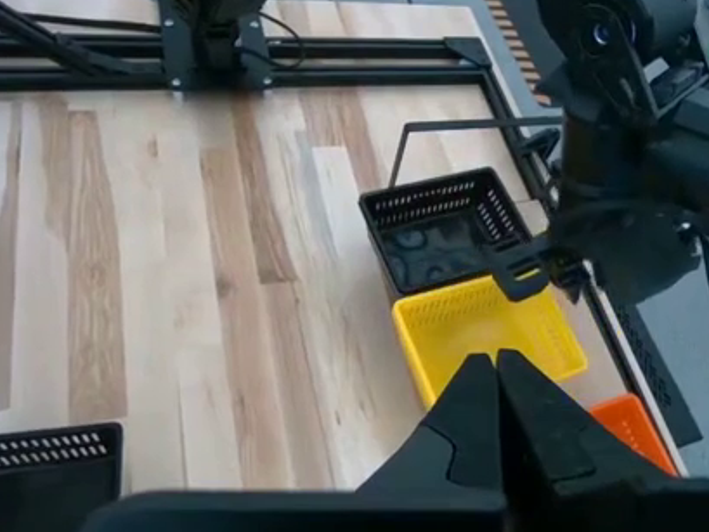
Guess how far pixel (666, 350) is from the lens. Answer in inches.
64.7
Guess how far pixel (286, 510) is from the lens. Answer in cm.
3.5
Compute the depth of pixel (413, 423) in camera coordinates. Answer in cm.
54.9
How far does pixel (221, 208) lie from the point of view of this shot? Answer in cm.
65.5
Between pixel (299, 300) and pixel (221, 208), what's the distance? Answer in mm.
144
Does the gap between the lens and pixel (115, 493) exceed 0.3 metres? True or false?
true
